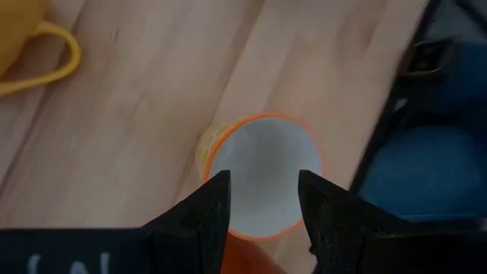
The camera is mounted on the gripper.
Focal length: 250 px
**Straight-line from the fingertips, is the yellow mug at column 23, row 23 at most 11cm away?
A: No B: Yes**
A

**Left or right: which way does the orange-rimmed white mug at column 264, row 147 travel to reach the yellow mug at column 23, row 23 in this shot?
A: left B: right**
A

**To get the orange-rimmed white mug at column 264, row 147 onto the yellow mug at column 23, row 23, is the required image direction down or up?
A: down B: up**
B

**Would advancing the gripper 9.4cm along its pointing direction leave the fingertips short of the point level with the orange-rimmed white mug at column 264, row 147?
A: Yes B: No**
B

